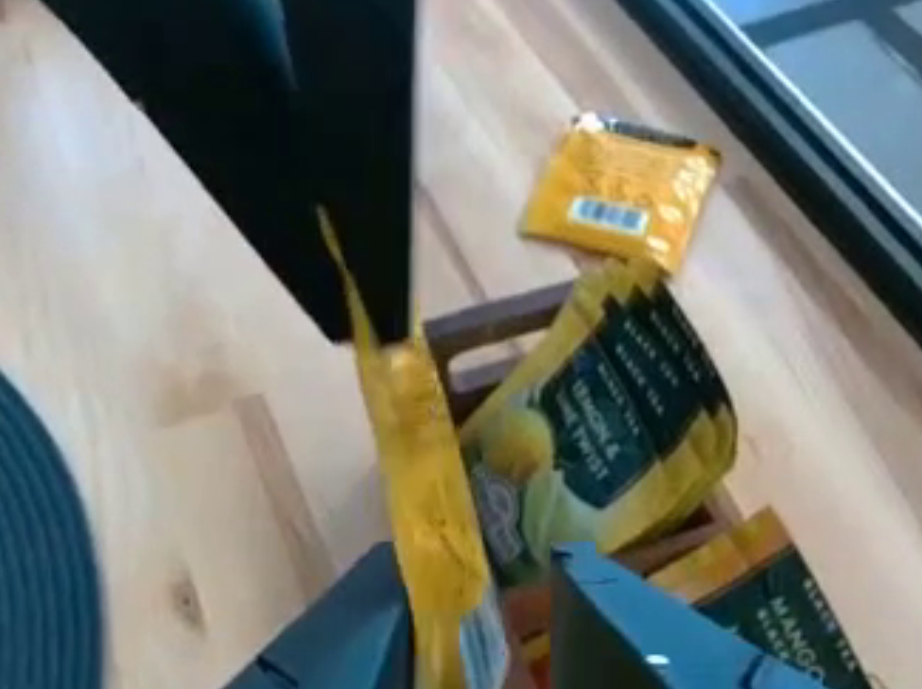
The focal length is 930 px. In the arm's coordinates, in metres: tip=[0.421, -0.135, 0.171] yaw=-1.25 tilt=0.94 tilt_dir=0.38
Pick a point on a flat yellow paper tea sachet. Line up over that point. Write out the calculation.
Flat yellow paper tea sachet: pixel (432, 511)
Where the gripper would land: (497, 591)
Offset right in the image ~ -0.007 m
Offset up in the image ~ 0.008 m
Image right, in the arm's axes = (cos(yaw), sin(yaw)) = (cos(-1.25), sin(-1.25)) = (0.315, -0.949)
Image up, in the arm's axes = (-sin(yaw), cos(yaw)) = (0.949, 0.315)
Move = offset right * image right + offset up * image up = -0.007 * (0.315, -0.949) + 0.008 * (0.949, 0.315) = (0.005, 0.009) m
New position = tip + move = (0.421, -0.135) + (0.005, 0.009) = (0.426, -0.126) m
Distance to move = sqrt(0.005**2 + 0.009**2) = 0.010 m
Lined up before the move (within 0.02 m)? 0.010 < 0.02, so yes
